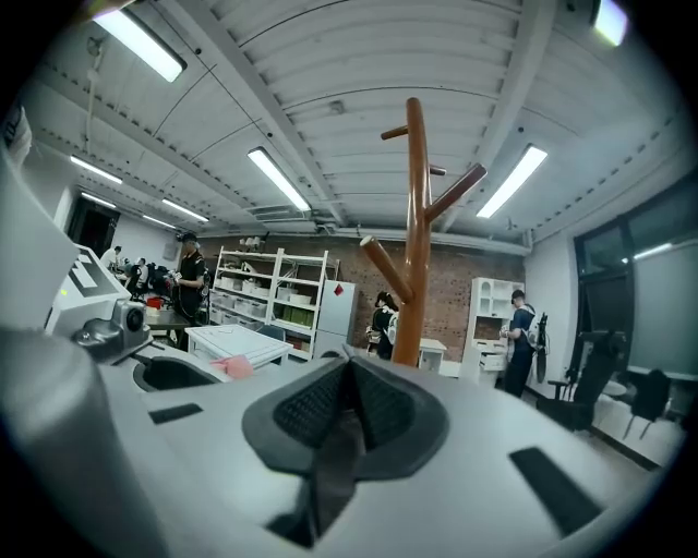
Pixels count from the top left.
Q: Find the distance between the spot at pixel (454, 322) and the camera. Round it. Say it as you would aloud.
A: Two hundred fifty-three centimetres
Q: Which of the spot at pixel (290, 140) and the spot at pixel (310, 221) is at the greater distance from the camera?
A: The spot at pixel (310, 221)
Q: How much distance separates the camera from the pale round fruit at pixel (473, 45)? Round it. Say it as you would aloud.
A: Not visible
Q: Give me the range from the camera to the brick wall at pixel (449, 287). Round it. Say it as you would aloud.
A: Two hundred sixty-three centimetres
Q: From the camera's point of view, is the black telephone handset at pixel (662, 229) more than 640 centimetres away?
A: Not in the image
